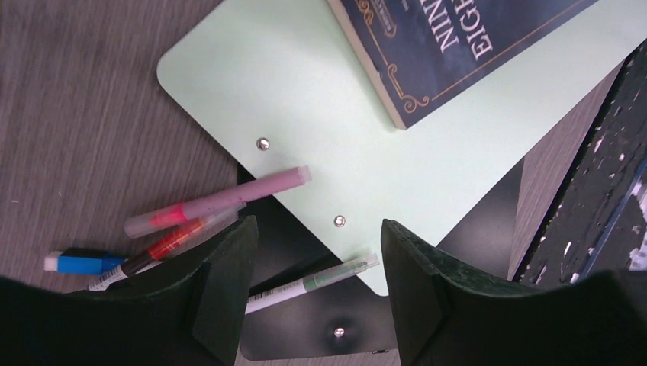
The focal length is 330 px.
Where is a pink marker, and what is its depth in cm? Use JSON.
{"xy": [144, 224], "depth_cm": 20.0}
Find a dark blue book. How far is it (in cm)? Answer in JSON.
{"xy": [429, 43], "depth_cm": 20.3}
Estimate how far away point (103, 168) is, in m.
0.201
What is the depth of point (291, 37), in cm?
20.0
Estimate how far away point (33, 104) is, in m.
0.186
